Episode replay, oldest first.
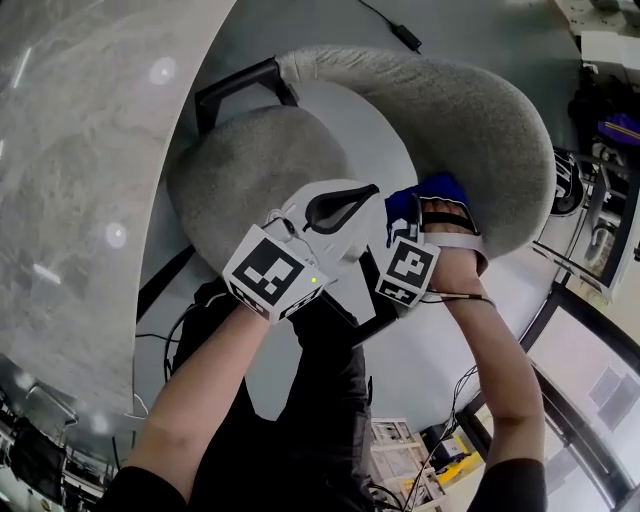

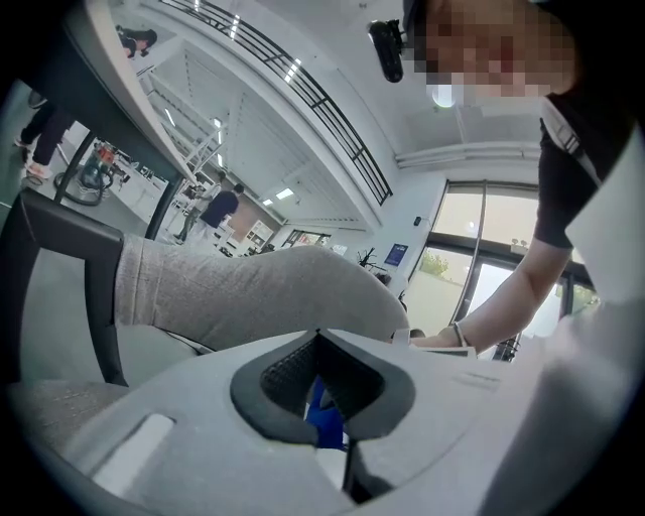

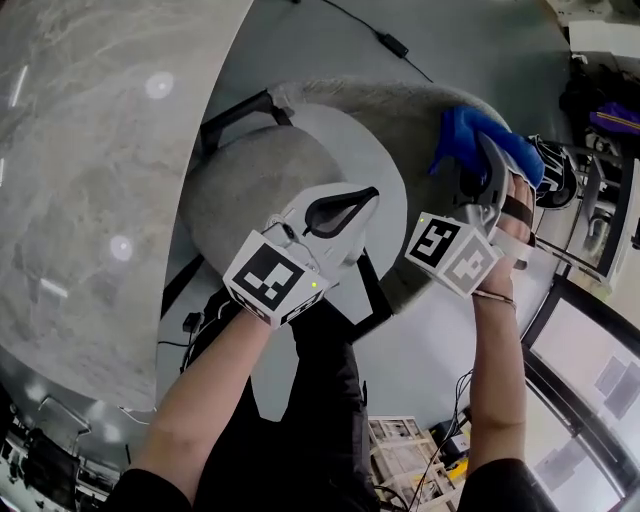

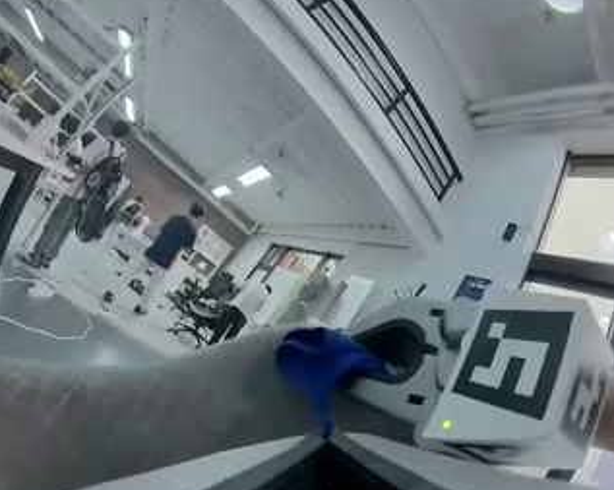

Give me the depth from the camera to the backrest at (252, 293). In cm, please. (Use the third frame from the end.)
22 centimeters
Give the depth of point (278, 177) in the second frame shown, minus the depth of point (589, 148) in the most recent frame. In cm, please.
135 centimeters
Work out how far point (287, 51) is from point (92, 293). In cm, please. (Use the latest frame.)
313 centimeters
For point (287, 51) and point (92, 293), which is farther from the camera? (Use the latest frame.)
point (92, 293)
